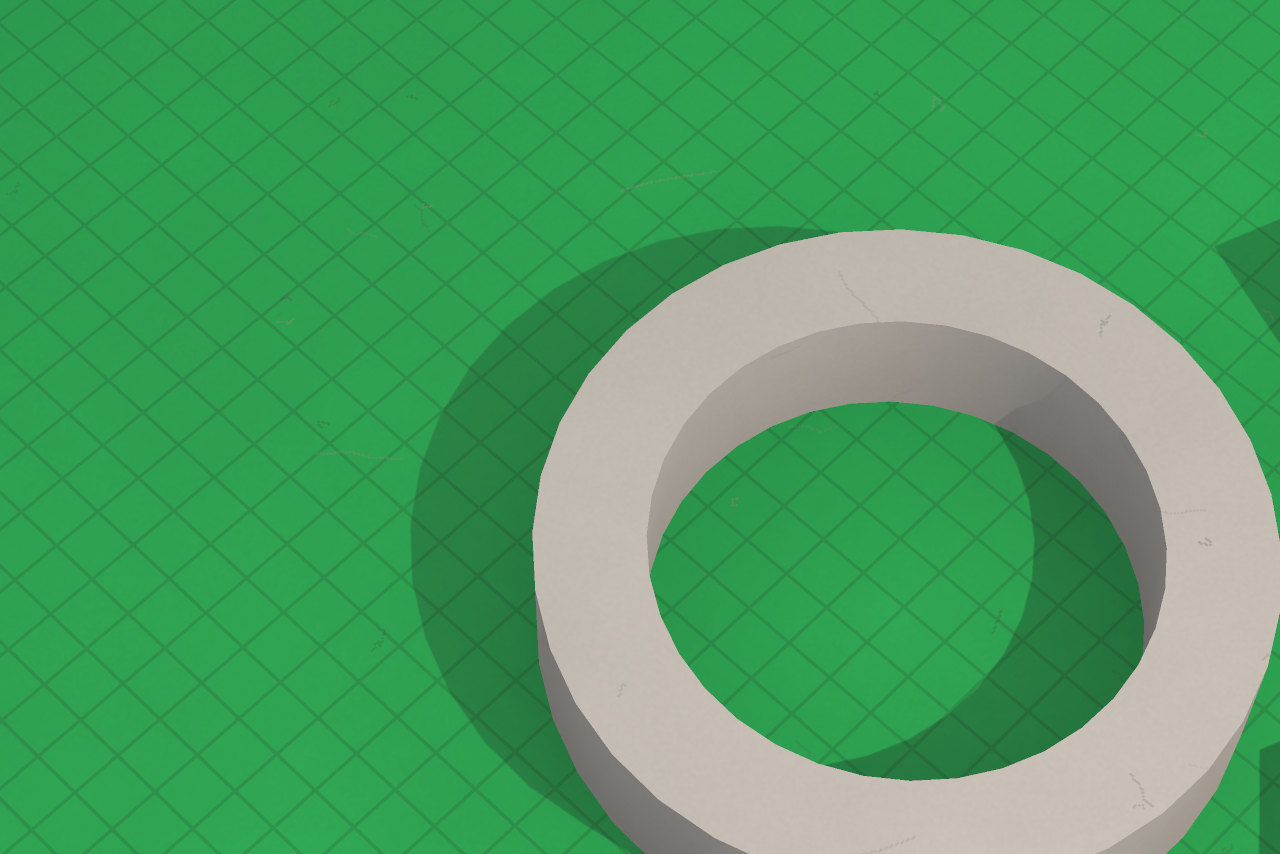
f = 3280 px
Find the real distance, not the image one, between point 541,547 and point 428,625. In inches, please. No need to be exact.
1 in
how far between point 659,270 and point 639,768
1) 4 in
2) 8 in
1
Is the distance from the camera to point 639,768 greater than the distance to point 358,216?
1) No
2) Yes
1
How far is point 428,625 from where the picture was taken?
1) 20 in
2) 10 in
1
